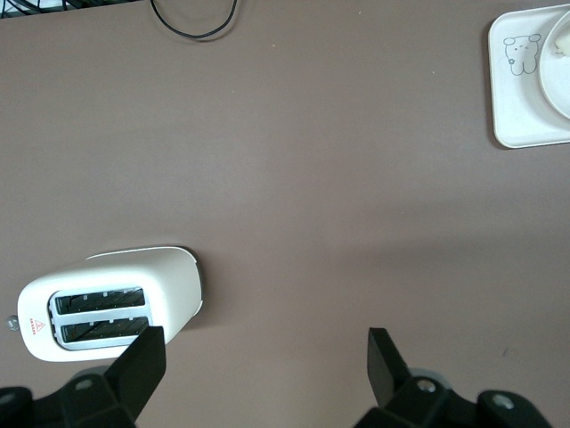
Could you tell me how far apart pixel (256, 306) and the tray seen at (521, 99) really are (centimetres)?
57.5 centimetres

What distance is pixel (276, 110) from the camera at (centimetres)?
59.5 centimetres

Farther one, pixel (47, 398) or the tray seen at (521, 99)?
the tray seen at (521, 99)

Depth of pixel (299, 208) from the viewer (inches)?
23.9 inches

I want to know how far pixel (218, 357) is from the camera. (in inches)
25.0 inches

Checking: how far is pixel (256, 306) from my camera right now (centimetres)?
62.6 centimetres

